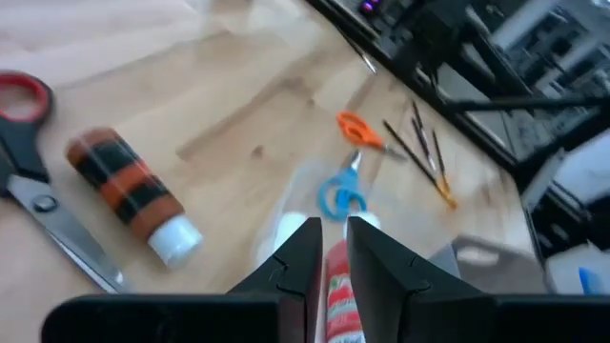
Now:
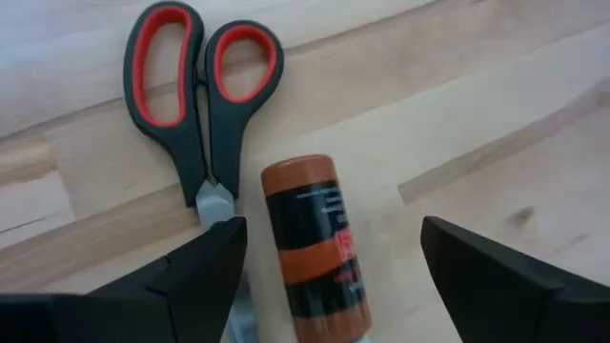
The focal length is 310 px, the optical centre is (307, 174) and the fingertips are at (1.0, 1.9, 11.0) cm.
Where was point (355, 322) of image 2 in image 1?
[166, 204]
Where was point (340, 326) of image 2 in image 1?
[157, 208]
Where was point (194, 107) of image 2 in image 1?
out of view
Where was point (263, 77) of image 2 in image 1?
[38, 105]
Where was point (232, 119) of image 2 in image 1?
[20, 132]
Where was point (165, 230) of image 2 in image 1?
out of view
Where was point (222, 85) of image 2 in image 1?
[3, 113]
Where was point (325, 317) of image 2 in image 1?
[145, 207]
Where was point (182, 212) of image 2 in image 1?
out of view
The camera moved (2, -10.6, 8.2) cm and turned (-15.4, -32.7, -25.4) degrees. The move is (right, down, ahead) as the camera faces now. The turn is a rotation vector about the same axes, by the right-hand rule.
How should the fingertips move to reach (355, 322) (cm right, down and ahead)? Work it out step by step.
Same point in image 1: (166, 204)
Lens distortion: small
With the camera's turn undone = (166, 204) rotated by (15.4, 32.7, 25.4) degrees = (365, 99)
Shift in y = 99 - 322 = -223 px
Pixels from centre = 99 - 174 = -75 px
Depth = (focal length · move down - pixels from centre · move ahead) / shift = (310 · (-10.6) - (-75) · 8.2) / (-223) = (-3286 - (-615)) / (-223) = -2671 / (-223) = 12.0 cm
Right of the camera = (x - centre x) · depth / focal length = (355 - 307) · 12.0 / 310 = 1.9 cm
Down from the camera = (y - centre y) · depth / focal length = (322 - 174) · 12.0 / 310 = 5.7 cm
Offset = (right, down, depth) - fingertips = (1.9, 5.7, 12.0) - (1.0, 1.9, 11.0) = (0.9, 3.8, 1.0) cm
Between the fingers? no
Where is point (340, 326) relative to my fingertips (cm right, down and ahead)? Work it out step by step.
Same point in image 1: (157, 208)
Lens distortion: small
With the camera's turn undone = (157, 208) rotated by (15.4, 32.7, 25.4) degrees = (357, 100)
Shift in y = 100 - 326 = -226 px
Pixels from centre = 100 - 174 = -74 px
Depth = (focal length · move down - pixels from centre · move ahead) / shift = (310 · (-10.6) - (-74) · 8.2) / (-226) = (-3286 - (-606.8)) / (-226) = -2679.2 / (-226) = 11.9 cm
Right of the camera = (x - centre x) · depth / focal length = (340 - 307) · 11.9 / 310 = 1.3 cm
Down from the camera = (y - centre y) · depth / focal length = (326 - 174) · 11.9 / 310 = 5.8 cm
Offset = (right, down, depth) - fingertips = (1.3, 5.8, 11.9) - (1.0, 1.9, 11.0) = (0.3, 3.9, 0.9) cm
Between the fingers? no
